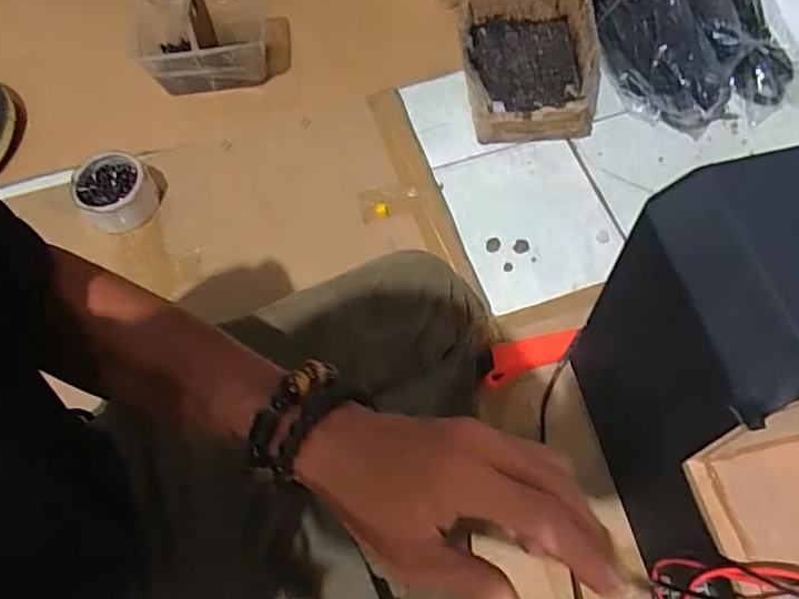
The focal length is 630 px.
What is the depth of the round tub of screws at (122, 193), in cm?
76.6
